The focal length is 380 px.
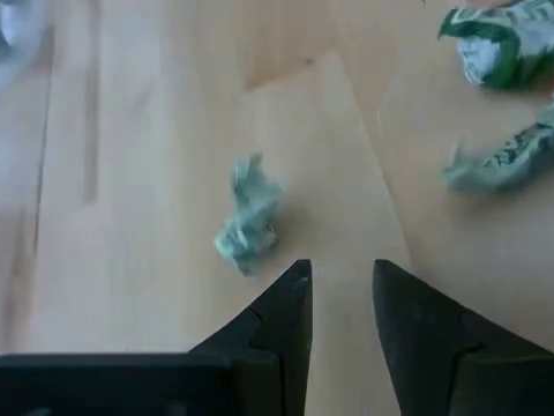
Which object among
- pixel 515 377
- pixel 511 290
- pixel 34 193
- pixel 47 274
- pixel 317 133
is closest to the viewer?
pixel 515 377

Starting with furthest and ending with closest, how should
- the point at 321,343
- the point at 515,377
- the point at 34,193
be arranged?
the point at 34,193 > the point at 321,343 > the point at 515,377

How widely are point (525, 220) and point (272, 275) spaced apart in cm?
7.8

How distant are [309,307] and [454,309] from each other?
0.032m

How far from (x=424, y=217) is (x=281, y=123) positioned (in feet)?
0.218

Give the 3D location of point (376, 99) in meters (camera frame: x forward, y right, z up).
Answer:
(0.127, 0.035, 0.037)

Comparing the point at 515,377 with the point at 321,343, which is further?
the point at 321,343

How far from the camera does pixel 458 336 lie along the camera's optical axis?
61 mm

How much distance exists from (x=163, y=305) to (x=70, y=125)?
0.431ft

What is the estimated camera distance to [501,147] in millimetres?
102

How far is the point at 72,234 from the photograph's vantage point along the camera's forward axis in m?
0.187

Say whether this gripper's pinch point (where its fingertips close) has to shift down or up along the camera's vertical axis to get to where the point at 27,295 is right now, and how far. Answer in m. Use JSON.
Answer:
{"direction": "down", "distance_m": 0.022}

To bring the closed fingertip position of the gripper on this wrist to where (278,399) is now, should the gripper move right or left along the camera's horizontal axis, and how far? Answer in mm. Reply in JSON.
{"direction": "left", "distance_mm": 20}

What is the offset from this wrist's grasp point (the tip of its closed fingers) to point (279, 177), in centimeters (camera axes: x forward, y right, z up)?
(2.9, -1.9, 3.1)

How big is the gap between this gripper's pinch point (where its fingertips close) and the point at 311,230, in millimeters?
22

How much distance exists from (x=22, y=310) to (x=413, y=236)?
0.606 ft

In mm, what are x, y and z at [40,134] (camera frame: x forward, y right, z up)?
(231, -138, 43)

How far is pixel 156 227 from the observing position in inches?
6.34

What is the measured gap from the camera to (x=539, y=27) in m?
0.100

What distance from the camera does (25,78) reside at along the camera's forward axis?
10.38 inches

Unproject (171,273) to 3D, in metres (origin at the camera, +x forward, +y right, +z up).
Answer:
(0.149, -0.041, -0.025)

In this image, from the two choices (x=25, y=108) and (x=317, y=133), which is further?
(x=25, y=108)

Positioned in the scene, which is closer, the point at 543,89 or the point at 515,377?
the point at 515,377

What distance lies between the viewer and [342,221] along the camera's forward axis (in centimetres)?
12.0

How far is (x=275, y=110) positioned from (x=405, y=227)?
71mm

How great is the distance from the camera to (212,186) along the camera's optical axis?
152 millimetres

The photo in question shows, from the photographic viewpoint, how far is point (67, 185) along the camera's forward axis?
202 millimetres
